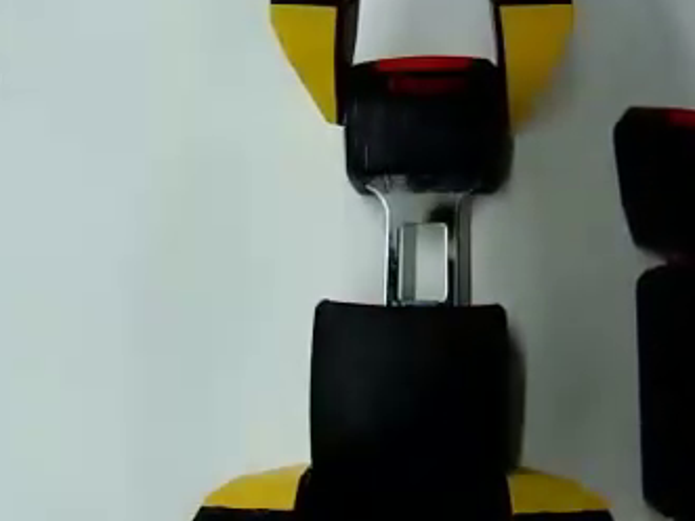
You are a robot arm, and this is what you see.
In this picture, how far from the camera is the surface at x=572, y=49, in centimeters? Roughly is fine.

The camera is 15 centimeters from the surface at x=572, y=49.

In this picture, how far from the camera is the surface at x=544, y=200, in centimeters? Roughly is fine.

The camera is 14 centimeters from the surface at x=544, y=200.

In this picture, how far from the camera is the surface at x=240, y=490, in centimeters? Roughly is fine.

The camera is 9 centimeters from the surface at x=240, y=490.

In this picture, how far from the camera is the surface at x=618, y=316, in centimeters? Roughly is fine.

The camera is 12 centimeters from the surface at x=618, y=316.

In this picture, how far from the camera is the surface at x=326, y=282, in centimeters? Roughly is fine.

The camera is 15 centimeters from the surface at x=326, y=282.

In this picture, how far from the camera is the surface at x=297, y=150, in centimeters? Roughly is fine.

The camera is 16 centimeters from the surface at x=297, y=150.

